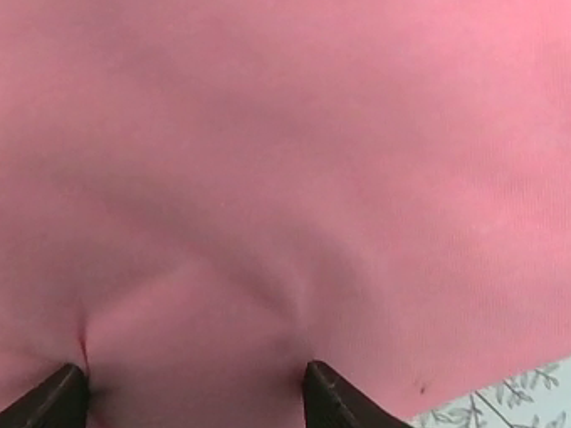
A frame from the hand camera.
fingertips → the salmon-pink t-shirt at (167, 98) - 6 cm
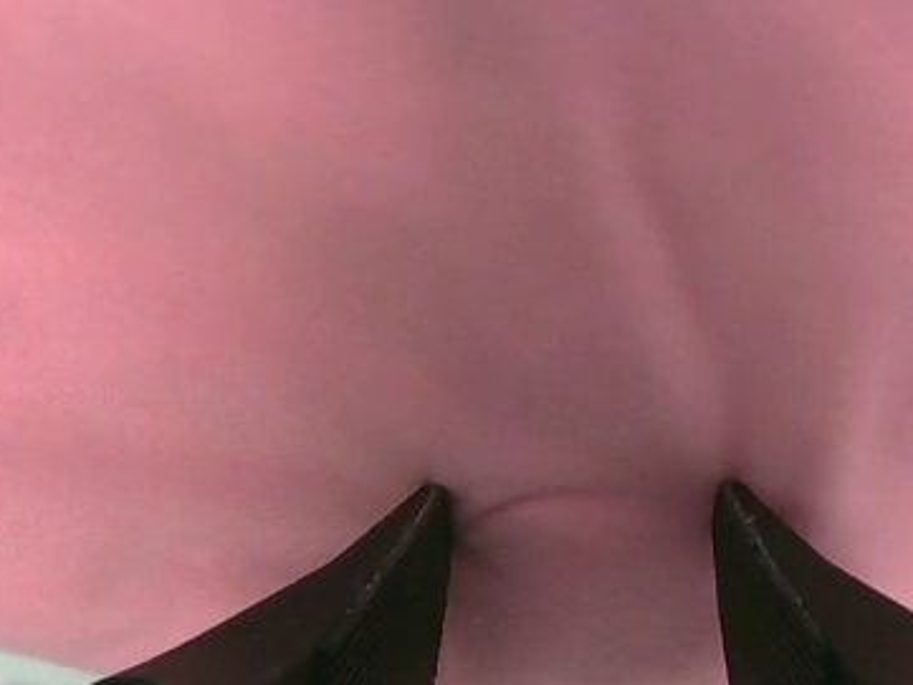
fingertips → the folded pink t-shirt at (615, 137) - 5 cm
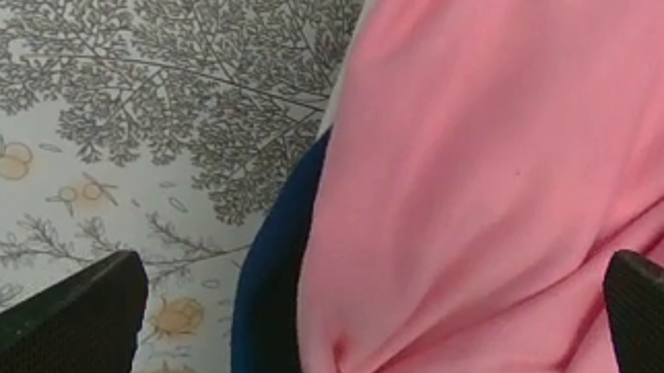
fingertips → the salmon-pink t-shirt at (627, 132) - 10 cm
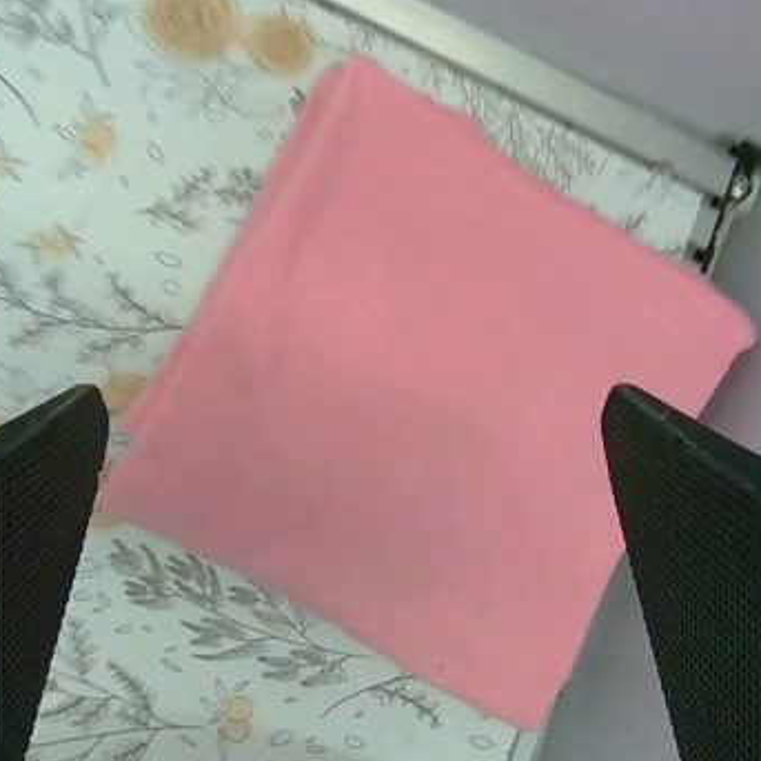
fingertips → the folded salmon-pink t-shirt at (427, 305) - 24 cm
